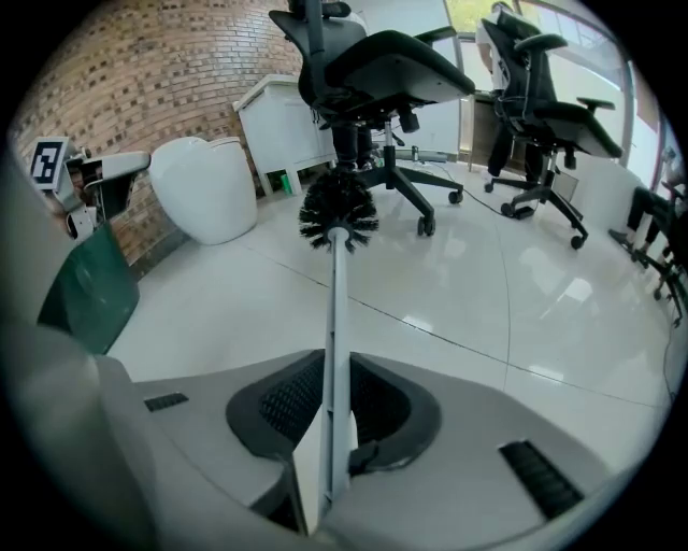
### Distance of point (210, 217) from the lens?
615 millimeters

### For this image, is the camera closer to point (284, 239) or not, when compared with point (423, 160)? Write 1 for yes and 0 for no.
1

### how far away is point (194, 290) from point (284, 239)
388 millimeters

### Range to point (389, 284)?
355 millimeters

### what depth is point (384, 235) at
514 millimeters

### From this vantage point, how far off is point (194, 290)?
468 millimeters

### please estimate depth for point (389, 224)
562 millimeters

